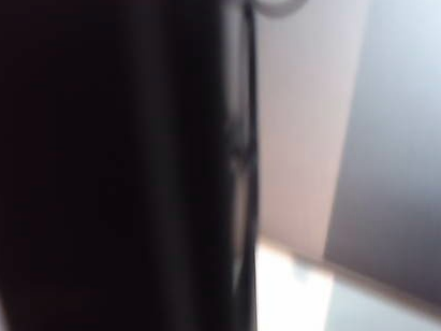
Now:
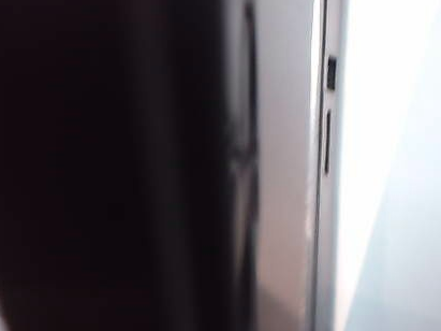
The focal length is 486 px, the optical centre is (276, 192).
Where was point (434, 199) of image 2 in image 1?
out of view
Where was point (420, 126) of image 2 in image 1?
out of view
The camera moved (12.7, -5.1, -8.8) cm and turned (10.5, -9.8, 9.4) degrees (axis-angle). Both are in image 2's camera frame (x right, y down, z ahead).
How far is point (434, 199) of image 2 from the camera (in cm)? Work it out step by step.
Match in image 1: out of view, so can't triangulate
Estimated depth: about 18.3 cm
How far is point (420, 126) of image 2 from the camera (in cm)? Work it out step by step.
Match in image 1: out of view, so can't triangulate
Estimated depth: about 18.8 cm
